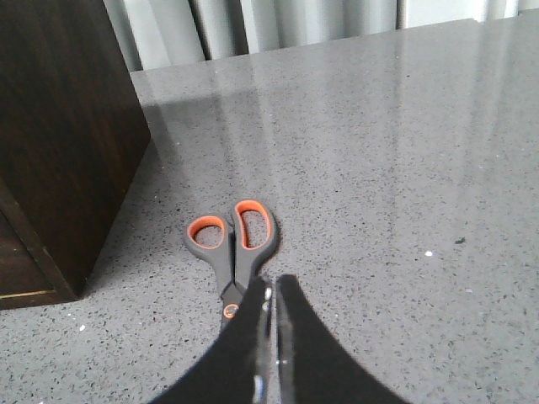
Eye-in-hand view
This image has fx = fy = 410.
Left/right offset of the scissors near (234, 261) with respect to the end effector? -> Measured left/right from the fingertips, the scissors near (234, 261) sit 2.8 centimetres left.
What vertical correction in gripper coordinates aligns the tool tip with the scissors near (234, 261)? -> For the arm to point straight at the scissors near (234, 261), its up/down shift in gripper coordinates is 9.0 centimetres down.
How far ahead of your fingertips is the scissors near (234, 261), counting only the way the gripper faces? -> The forward offset of the scissors near (234, 261) from the gripper's fingertips along the gripper's axis is 18.1 centimetres.
